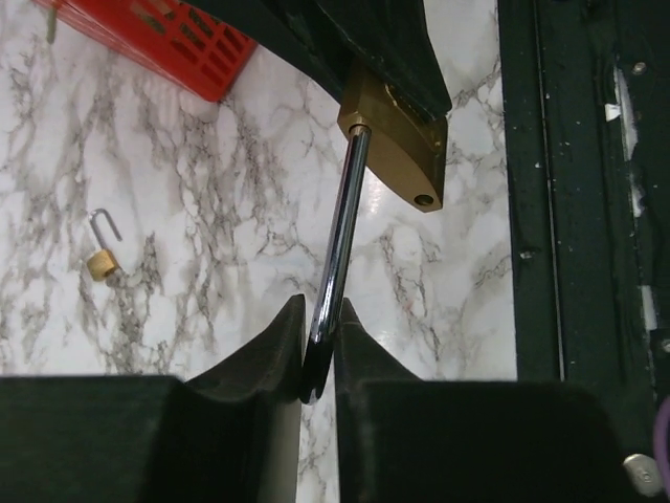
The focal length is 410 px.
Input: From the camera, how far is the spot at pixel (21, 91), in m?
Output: Roughly 0.551 m.
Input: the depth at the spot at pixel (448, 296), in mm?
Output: Somewhere near 373 mm.
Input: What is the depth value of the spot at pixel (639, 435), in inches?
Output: I'd say 12.6 in.
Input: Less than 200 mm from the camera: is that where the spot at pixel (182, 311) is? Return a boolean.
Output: False
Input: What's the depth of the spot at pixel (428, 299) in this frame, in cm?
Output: 37.7 cm from the camera.
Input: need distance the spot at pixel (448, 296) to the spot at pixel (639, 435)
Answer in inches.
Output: About 7.1 in apart.
